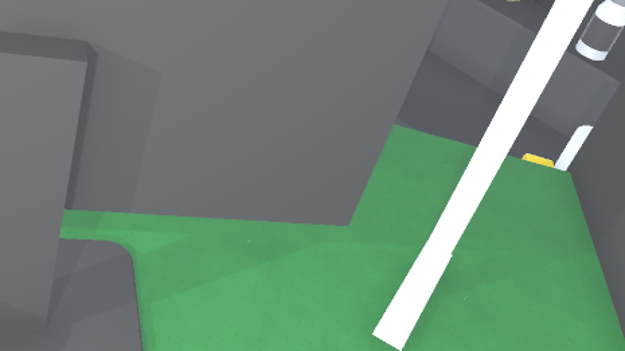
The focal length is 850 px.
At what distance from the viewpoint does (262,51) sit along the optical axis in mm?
594

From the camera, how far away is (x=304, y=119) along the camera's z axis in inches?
25.30

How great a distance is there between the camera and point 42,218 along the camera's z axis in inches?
23.99

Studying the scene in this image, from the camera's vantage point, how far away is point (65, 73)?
0.534 m
